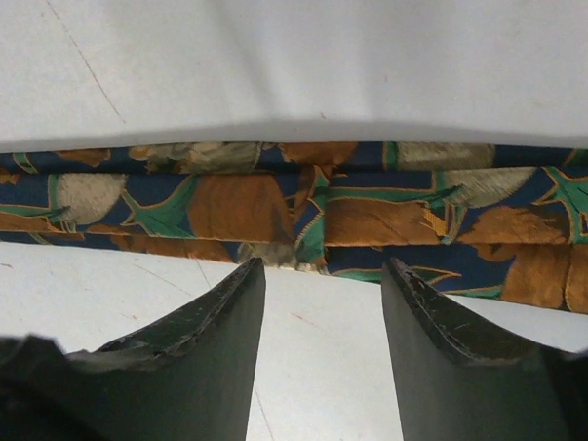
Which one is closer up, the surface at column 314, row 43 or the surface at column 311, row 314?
I'd say the surface at column 314, row 43.
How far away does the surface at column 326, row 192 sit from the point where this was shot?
Roughly 17.4 cm.
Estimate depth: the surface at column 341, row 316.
That's 20.9 cm.
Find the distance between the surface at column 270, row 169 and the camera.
The depth is 19.0 cm.
